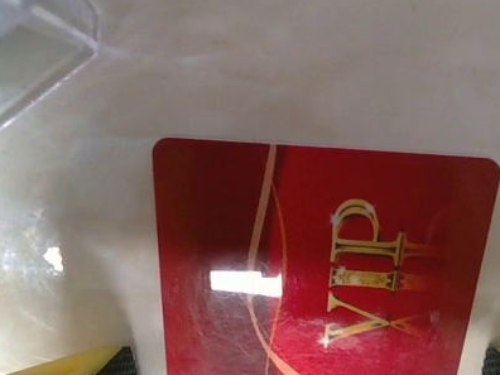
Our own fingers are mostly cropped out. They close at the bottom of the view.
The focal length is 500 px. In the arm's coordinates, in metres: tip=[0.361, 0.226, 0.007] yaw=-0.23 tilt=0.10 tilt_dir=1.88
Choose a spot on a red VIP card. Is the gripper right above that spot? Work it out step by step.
Red VIP card: at (318, 267)
Going straight down, the gripper lands at: (312, 371)
Offset right in the picture ≈ 0.001 m
Offset up in the picture ≈ 0.023 m
Picture right, in the arm's axes = (cos(yaw), sin(yaw)) = (cos(-0.23), sin(-0.23)) = (0.974, -0.228)
Picture up, in the arm's axes = (-sin(yaw), cos(yaw)) = (0.228, 0.974)
Move = offset right × picture right + offset up × picture up = 0.001 × (0.974, -0.228) + 0.023 × (0.228, 0.974) = (0.006, 0.022) m
Goal = tip + move = (0.361, 0.226) + (0.006, 0.022) = (0.367, 0.248) m
Distance to move = √(0.006² + 0.022²) = 0.023 m
Lined up (within 0.02 m)? 0.023 ≥ 0.02, so no
